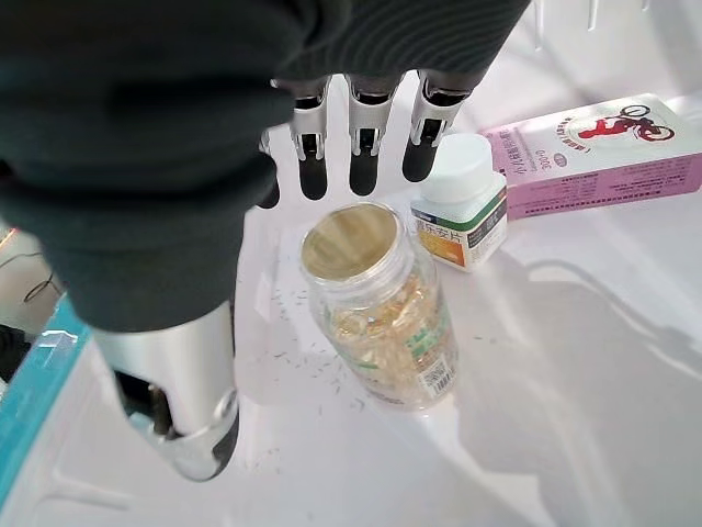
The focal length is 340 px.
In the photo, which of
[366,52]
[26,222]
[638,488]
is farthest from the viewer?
[638,488]

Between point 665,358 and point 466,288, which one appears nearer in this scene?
point 665,358

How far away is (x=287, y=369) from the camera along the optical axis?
0.646ft

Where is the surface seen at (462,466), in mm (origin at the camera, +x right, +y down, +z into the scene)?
(48, 81, 139)

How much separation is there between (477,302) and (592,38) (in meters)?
0.16

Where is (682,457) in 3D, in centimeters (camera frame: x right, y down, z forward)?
(11.9, 6.7, 11.7)

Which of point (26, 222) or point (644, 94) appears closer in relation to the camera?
point (26, 222)

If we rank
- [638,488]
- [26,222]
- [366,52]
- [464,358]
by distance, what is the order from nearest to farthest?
1. [26,222]
2. [366,52]
3. [638,488]
4. [464,358]

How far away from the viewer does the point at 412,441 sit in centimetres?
15.0

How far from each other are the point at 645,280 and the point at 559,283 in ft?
0.11

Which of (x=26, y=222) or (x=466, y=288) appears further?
(x=466, y=288)

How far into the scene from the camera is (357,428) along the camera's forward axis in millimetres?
161

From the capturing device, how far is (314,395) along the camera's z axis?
180mm

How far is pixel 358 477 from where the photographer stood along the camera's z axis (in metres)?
0.15

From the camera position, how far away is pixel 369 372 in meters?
0.14

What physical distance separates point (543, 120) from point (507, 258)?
3.60 inches

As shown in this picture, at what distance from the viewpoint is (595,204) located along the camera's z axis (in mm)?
188

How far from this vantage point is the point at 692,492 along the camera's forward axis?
11.1 centimetres

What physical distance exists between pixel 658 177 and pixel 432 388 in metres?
0.16

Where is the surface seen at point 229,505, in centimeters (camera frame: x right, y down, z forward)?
(-5.5, 11.3, 16.2)

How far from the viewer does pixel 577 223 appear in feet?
0.62

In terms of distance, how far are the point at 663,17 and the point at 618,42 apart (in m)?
0.02
